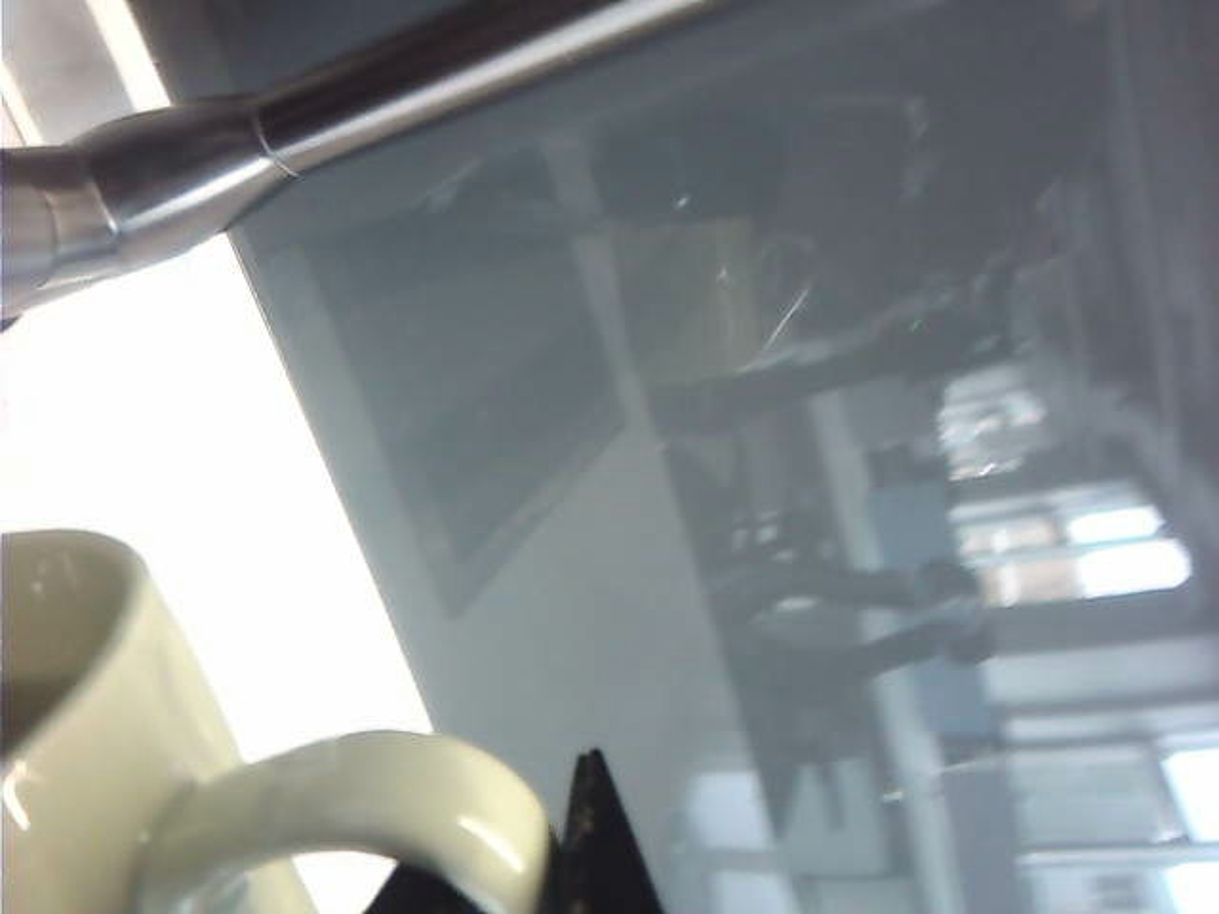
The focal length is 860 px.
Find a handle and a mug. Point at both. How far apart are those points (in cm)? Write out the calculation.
Handle: at (433, 804), depth ~ 7.6 cm
Mug: at (138, 810), depth ~ 7.9 cm
Offset across the image ~ 2.7 cm
Depth offset = 7.9 - 7.6 = 0.3 cm
Total distance = sqrt(offset across the image**2 + depth offset**2) = sqrt(2.7**2 + 0.3**2) = 2.7 cm
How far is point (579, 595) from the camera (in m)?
0.370
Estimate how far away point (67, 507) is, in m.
0.312
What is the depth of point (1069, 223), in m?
0.276
